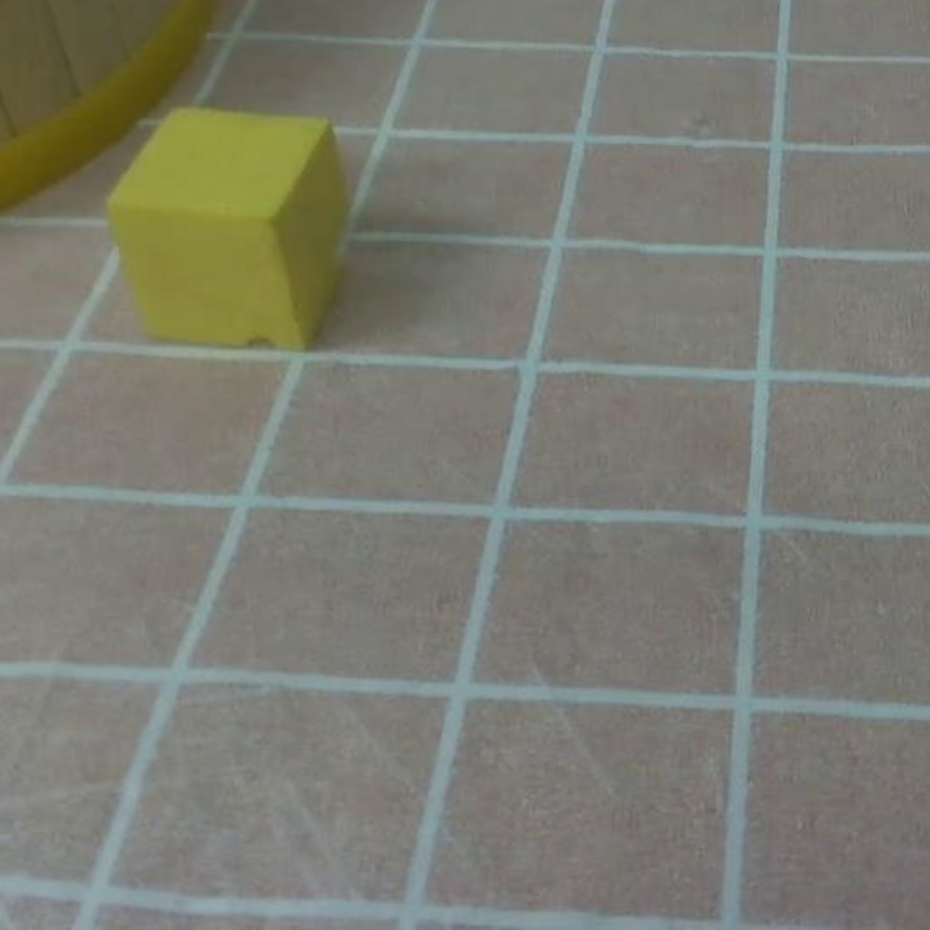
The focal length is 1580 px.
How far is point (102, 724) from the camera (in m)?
0.270
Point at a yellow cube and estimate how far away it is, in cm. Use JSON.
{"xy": [230, 200], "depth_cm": 31.8}
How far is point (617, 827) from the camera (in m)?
0.254
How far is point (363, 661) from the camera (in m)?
0.279
